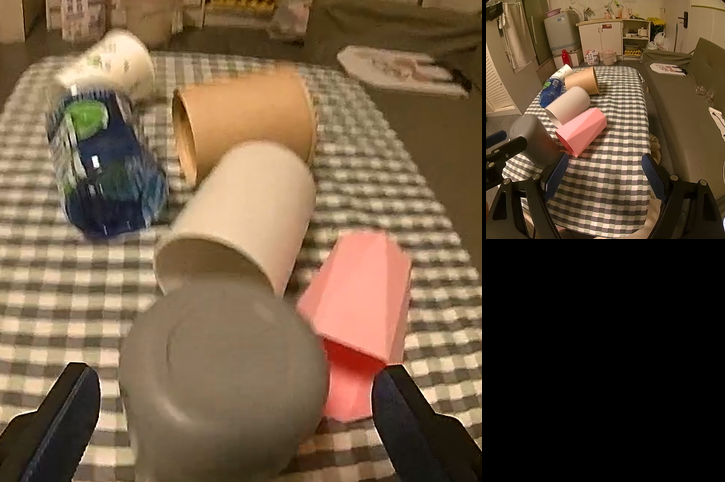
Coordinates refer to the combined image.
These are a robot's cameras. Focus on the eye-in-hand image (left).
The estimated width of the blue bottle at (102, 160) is 6 cm.
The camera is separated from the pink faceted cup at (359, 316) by 20 cm.
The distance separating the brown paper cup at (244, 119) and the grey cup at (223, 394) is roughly 22 cm.
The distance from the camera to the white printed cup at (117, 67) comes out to 36 cm.
